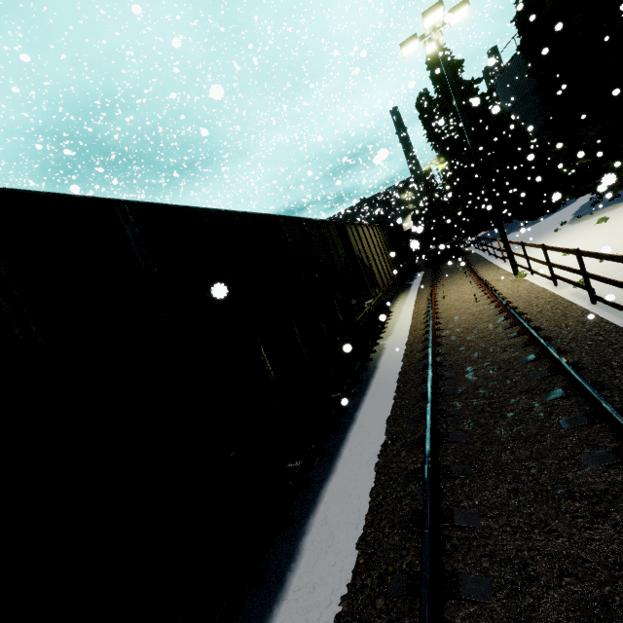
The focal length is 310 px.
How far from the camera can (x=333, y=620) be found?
2.89 meters

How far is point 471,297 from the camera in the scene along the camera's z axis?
38.9 ft

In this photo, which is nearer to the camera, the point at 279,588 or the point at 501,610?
the point at 501,610

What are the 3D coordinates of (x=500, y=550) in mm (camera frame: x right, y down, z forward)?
(1706, 2153, 2807)

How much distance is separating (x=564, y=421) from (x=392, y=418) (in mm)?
2606

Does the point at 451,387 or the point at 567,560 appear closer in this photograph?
the point at 567,560

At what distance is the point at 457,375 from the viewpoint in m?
6.31

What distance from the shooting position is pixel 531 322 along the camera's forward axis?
7328mm

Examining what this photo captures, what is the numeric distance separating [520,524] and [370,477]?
1.96 meters

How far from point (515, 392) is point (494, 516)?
246 cm

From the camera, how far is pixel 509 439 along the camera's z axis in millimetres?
4066

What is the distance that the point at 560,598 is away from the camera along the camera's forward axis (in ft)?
7.64

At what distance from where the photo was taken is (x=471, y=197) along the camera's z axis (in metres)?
30.9

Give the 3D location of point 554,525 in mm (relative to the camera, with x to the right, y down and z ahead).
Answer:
(2213, 1947, 2838)

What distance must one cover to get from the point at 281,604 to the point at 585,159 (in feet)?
66.5

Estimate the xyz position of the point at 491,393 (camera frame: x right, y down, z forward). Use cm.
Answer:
(302, 138, 523)

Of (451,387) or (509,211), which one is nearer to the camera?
(451,387)

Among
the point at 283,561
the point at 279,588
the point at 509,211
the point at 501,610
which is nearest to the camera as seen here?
the point at 501,610

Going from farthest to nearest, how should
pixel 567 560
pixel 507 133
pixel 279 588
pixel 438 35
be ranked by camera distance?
pixel 507 133
pixel 438 35
pixel 279 588
pixel 567 560

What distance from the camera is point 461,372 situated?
250 inches

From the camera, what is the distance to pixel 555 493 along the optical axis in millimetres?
3127

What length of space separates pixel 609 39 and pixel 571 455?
2087cm

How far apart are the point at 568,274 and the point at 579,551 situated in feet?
33.0
